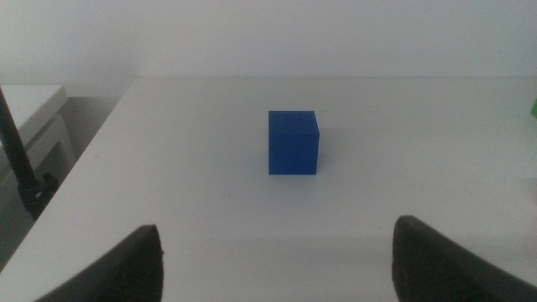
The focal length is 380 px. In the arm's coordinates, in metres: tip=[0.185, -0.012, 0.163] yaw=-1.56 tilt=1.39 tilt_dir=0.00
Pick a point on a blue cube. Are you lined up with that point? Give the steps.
Blue cube: at (294, 143)
Going straight down, the gripper lands: below the picture
Gap right in the picture ≈ 0.027 m
Gap up in the picture ≈ 0.237 m
Picture right, in the arm's axes = (cos(yaw), sin(yaw)) = (cos(-1.56), sin(-1.56)) = (0.011, -1.000)
Picture up, in the arm's axes = (-sin(yaw), cos(yaw)) = (1.000, 0.011)
Move = gap right * picture right + gap up * picture up = 0.027 * (0.011, -1.000) + 0.237 * (1.000, 0.011) = (0.237, -0.024) m
Goal = tip + move = (0.185, -0.012) + (0.237, -0.024) = (0.422, -0.036) m
Length of the move = sqrt(0.237^2 + (-0.024)^2) = 0.238 m
Lined up (within 0.02 m)? 0.238 >= 0.02, so no
